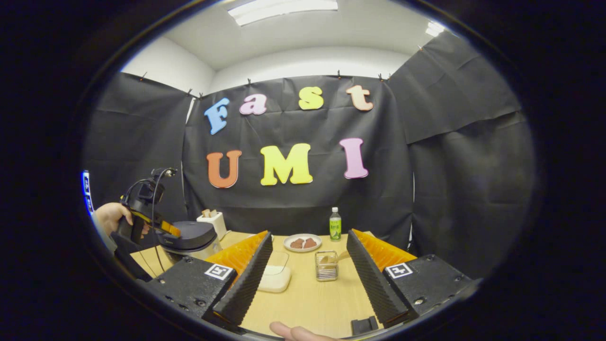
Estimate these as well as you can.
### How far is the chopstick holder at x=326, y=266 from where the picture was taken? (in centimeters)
37.3 cm.

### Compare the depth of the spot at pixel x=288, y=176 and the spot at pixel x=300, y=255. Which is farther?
The spot at pixel x=288, y=176.

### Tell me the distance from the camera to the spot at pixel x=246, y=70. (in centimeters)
137.1 cm.

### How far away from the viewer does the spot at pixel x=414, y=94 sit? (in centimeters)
67.2 cm.

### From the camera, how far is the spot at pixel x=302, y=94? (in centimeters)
99.5 cm.

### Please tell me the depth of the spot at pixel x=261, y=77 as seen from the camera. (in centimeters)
102.9 cm.

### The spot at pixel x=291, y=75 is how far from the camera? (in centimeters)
104.3 cm.

